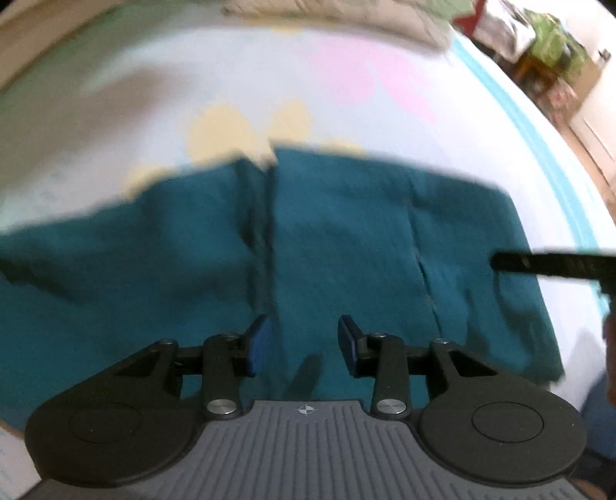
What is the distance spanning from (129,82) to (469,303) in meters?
0.47

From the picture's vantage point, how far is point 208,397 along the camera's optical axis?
6.4cm

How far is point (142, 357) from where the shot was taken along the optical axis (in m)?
0.08

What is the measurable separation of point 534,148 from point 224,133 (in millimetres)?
509

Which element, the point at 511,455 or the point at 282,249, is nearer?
the point at 511,455

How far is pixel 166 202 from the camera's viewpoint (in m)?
0.19

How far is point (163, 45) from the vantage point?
1.205 ft

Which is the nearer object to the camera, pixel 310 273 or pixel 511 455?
pixel 511 455

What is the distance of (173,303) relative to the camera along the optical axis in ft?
0.54

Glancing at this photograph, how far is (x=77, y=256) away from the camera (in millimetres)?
161

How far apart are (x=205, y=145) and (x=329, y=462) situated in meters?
0.26

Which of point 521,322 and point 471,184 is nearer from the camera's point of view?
point 521,322

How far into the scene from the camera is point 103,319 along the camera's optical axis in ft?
0.49

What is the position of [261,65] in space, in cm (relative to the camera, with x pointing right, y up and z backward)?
(-6.2, 27.4, -34.0)

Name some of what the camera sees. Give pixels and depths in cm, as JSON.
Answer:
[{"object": "white bed sheet", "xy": [269, 77], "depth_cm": 32.2}]

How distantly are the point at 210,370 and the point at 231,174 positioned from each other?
6.33 inches

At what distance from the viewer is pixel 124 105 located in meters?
0.27

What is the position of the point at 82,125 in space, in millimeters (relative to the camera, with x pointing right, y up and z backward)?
(-266, 161, -242)
